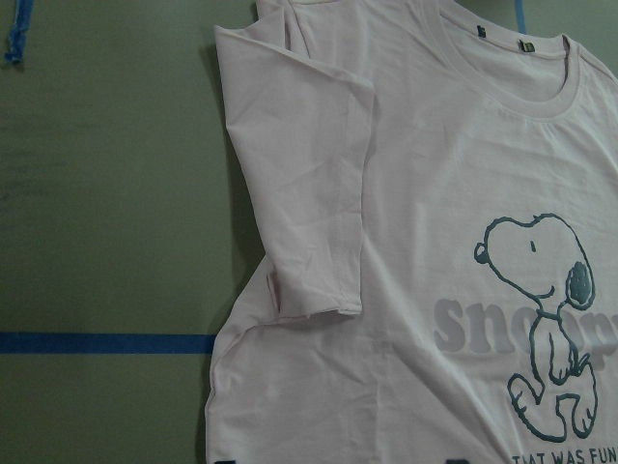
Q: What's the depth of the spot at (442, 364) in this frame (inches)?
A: 11.6 in.
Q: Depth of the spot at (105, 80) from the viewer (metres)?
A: 0.263 m.
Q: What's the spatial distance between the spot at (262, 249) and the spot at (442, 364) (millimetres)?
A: 141 mm.
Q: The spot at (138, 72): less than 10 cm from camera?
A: No.
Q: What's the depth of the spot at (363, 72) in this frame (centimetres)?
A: 33.9 cm.
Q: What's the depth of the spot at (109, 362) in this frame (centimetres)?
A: 22.5 cm.
